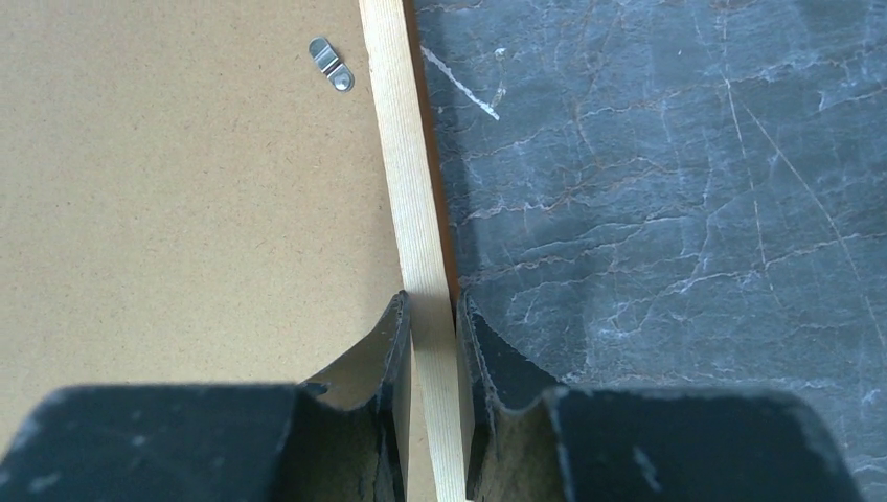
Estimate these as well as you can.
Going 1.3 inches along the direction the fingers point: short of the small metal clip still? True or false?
true

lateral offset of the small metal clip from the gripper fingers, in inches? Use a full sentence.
Seen from the wrist camera, the small metal clip is offset from the fingertips by 1.5 inches left.

